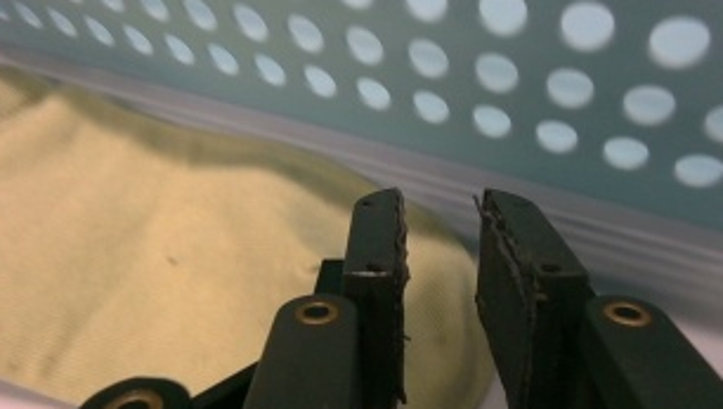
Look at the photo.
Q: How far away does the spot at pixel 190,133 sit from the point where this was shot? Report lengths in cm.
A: ~15.8 cm
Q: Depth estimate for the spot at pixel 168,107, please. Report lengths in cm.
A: ~16.6 cm
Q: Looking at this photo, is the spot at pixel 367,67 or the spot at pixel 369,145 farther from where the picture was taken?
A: the spot at pixel 369,145
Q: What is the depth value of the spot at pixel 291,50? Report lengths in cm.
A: ~12.5 cm
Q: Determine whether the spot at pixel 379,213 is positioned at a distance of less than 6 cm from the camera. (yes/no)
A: no
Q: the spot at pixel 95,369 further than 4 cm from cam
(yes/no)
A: yes
